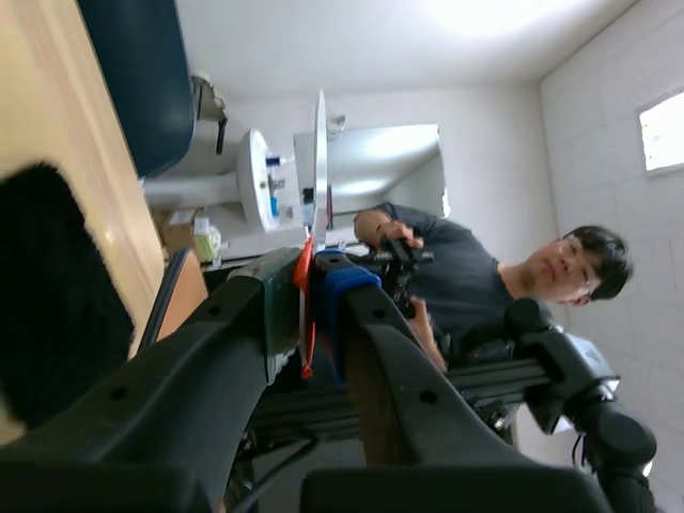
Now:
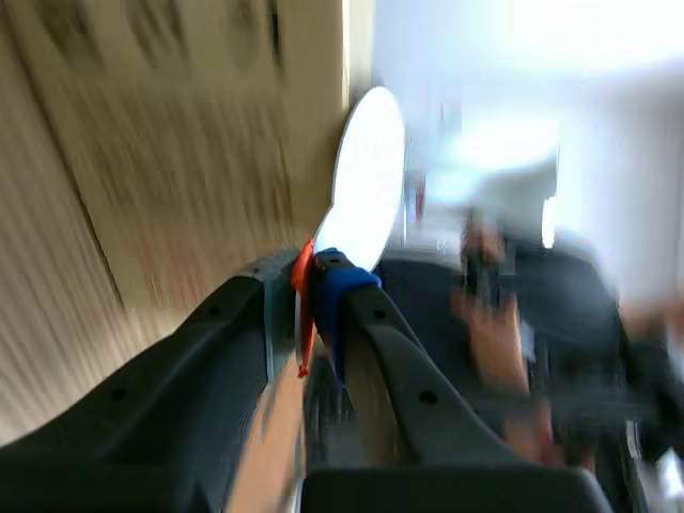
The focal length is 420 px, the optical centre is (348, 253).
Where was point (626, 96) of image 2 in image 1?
[486, 77]
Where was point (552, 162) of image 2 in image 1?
[435, 146]
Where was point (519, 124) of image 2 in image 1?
[399, 115]
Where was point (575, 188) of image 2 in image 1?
[459, 167]
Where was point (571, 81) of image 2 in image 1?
[435, 69]
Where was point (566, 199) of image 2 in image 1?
[454, 178]
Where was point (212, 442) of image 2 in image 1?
on the gripper
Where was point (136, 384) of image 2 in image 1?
on the gripper
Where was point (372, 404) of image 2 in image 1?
on the gripper
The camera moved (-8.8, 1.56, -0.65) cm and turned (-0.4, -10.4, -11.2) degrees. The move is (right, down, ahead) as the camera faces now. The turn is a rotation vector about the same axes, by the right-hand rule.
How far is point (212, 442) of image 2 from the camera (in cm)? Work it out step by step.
Same point in image 1: it moves with the camera, so can't triangulate
Depth by eye ≈ 7.3 cm
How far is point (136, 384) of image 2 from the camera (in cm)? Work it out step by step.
Same point in image 1: it moves with the camera, so can't triangulate
Depth by eye ≈ 6.3 cm
